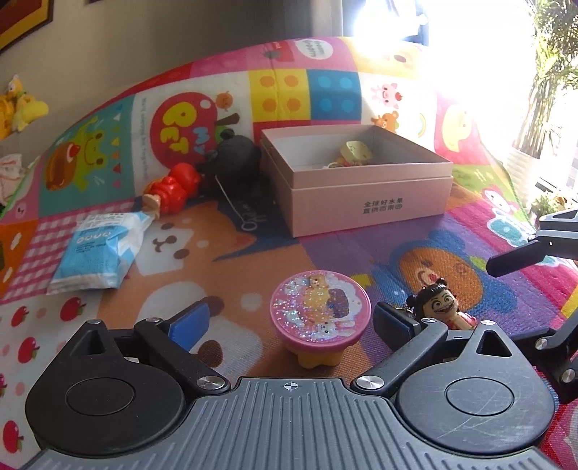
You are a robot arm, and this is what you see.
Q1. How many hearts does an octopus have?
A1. Three hearts.

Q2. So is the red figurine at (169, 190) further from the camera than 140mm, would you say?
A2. yes

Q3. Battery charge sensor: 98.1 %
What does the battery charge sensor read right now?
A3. The battery charge sensor reads 98.1 %.

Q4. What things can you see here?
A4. I can see a pink open box, a blue and white pack, a round pink-topped toy, a red toy, a dark round object, a small figure and a plant, all around a colourful patterned cloth.

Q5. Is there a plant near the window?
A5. Yes, there is.

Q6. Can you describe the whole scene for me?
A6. A brightly patterned cloth with cartoon pictures covers the surface and rises up behind it. A pink open box, a blue and white pack and several small toys sit on it, with black gripper parts in the foreground. Bright light comes in from a window at the back right, near a leafy plant.

